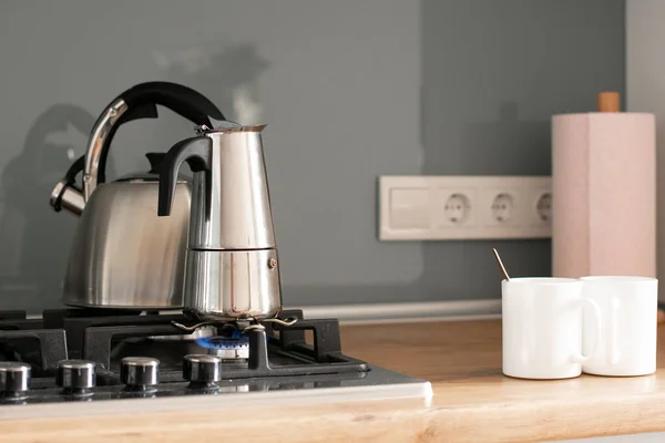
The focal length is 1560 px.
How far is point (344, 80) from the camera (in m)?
1.97
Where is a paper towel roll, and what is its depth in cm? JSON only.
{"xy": [603, 193], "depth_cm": 188.2}
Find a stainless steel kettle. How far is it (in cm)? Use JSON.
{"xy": [126, 213], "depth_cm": 162.6}
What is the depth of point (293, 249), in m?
1.95
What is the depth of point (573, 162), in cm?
189.5
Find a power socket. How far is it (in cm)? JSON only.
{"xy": [463, 207], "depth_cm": 201.1}
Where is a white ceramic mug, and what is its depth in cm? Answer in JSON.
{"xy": [623, 325], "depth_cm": 152.0}
